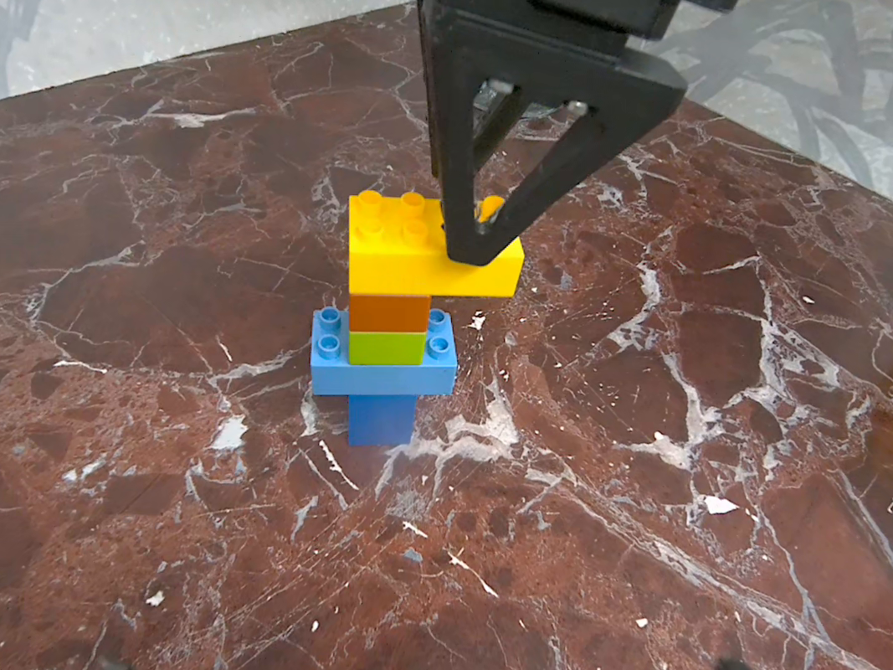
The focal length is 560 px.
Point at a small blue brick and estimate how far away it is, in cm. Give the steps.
Location: (378, 414)
Edges: (349, 420), (413, 420)
Size in pixels = 413 - 349 = 64 px
Actual size: about 3.1 cm
Distance from the camera = focal length * actual size / size in pixels = 560 * 3.1 / 64 = 27.1 cm
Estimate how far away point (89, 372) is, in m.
0.29
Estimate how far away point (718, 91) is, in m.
0.64
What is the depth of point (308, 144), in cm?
45.5
